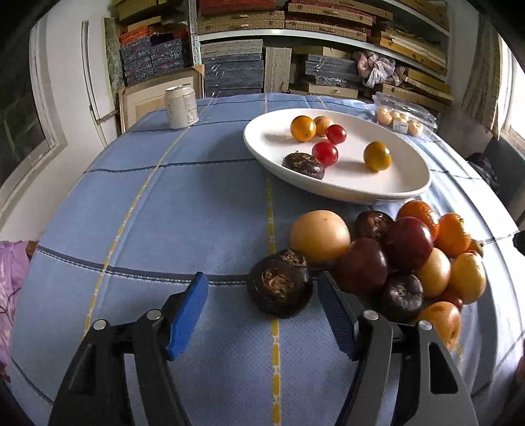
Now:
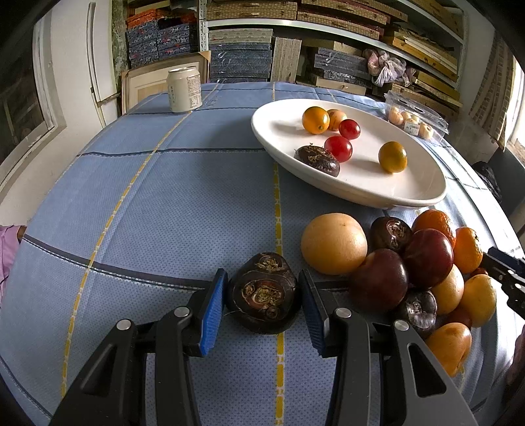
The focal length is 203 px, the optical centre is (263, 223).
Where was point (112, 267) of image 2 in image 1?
[125, 269]
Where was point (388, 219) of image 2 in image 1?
[370, 213]
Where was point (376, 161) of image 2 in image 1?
[362, 161]
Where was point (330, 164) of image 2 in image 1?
[314, 168]
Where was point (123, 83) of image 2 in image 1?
[121, 100]
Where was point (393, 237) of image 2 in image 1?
[375, 228]
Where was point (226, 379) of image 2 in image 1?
[227, 359]
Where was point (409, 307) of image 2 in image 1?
[393, 289]
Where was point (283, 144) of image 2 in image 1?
[272, 153]
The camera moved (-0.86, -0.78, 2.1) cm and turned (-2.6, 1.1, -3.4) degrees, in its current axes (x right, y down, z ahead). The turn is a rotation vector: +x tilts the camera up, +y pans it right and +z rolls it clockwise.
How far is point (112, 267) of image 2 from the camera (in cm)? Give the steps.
In image 1: (125, 269)
Lens distortion: too large to triangulate
Depth by eye ≈ 12.2 cm
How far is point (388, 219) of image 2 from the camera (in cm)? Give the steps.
In image 1: (370, 213)
Lens distortion: too large to triangulate
Depth by eye ≈ 13.8 cm
